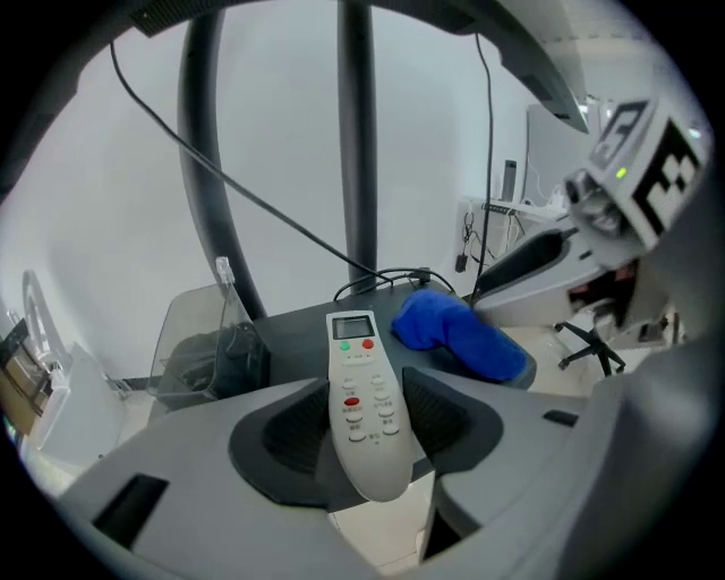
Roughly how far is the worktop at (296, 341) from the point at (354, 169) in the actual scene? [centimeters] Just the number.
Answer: 23.2
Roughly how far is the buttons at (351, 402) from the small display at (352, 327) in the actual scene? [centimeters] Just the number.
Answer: 5.0
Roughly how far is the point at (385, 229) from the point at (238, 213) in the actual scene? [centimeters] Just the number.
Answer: 53.6
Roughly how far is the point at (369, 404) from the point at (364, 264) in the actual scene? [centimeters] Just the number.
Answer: 20.9
